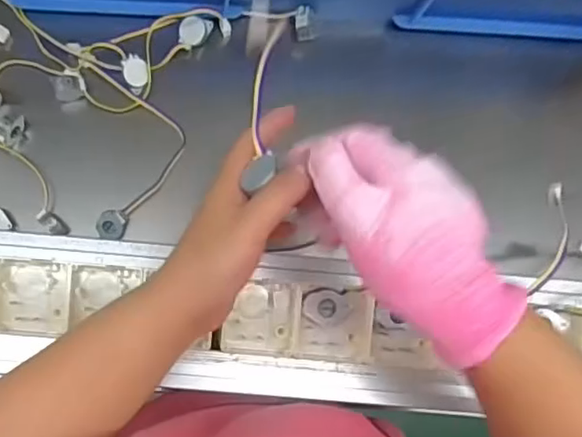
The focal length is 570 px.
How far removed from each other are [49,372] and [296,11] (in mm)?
418

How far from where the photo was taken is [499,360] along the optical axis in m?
0.315

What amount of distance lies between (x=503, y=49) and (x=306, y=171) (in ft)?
1.491

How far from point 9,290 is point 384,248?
9.85 inches

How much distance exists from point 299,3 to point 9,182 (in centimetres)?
41.1

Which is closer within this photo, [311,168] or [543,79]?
[311,168]

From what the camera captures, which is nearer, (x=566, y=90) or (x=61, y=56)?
(x=61, y=56)

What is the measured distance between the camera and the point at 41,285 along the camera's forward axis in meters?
0.371

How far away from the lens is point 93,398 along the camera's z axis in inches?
11.38

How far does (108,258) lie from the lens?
0.398 m

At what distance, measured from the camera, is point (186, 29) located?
0.566 m

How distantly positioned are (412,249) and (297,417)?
0.149 metres

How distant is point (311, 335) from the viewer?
0.409 meters

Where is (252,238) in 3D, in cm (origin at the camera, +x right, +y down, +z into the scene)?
(-2.2, 1.2, 30.6)

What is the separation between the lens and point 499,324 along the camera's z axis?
29.8 centimetres

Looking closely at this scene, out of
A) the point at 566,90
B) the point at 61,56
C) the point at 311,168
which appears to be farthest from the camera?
the point at 566,90

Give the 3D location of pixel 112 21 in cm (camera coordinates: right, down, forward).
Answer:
(-17.8, -18.7, 57.6)

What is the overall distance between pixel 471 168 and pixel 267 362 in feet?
1.425

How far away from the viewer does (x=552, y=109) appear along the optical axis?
2.266 ft

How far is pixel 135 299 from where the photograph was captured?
30.4 centimetres

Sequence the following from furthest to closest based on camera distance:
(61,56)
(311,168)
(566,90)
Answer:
(566,90)
(61,56)
(311,168)

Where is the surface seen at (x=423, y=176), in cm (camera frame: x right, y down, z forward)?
(6.0, -1.7, 30.3)

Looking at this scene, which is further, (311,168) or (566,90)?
(566,90)
